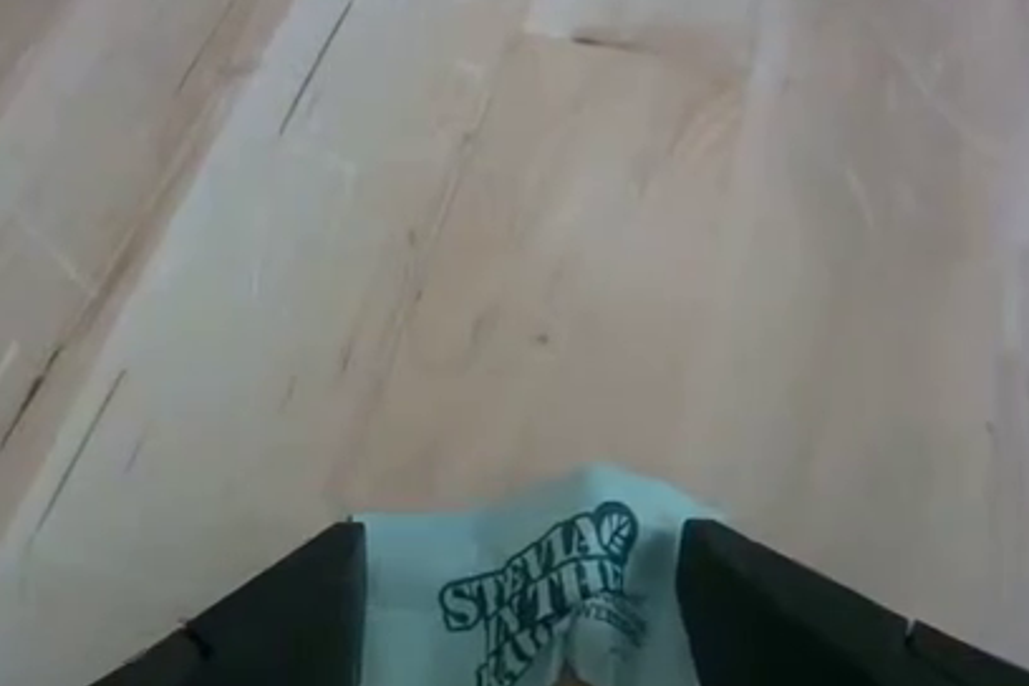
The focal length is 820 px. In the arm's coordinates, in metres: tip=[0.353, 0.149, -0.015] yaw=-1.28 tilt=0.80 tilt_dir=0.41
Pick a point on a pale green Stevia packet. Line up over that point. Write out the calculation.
Pale green Stevia packet: pixel (520, 619)
Where the gripper would land: (543, 567)
Error right in the image ≈ -0.002 m
Error up in the image ≈ -0.008 m
Image right, in the arm's axes = (cos(yaw), sin(yaw)) = (cos(-1.28), sin(-1.28)) = (0.287, -0.958)
Image up, in the arm's axes = (-sin(yaw), cos(yaw)) = (0.958, 0.287)
Move = error right × image right + error up × image up = -0.002 × (0.287, -0.958) + (-0.008) × (0.958, 0.287) = (-0.008, 0.000) m
New position = tip + move = (0.353, 0.149) + (-0.008, 0.000) = (0.345, 0.149) m
Distance to move = √((-0.008)² + 0.000²) = 0.008 m
Lined up before moving (within 0.02 m)? 0.008 < 0.02, so yes
